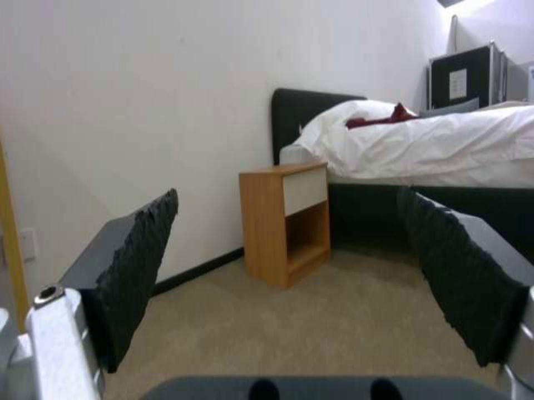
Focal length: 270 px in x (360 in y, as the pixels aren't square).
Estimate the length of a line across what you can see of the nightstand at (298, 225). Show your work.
Physical size ≈ 49.3 cm
Edge pixels: (243, 229), (328, 223)
Apparent size = √((328 - 243)² + (229 - 223)²) = 85 px
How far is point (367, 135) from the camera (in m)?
1.471
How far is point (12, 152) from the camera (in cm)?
104.7
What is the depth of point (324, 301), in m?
1.223
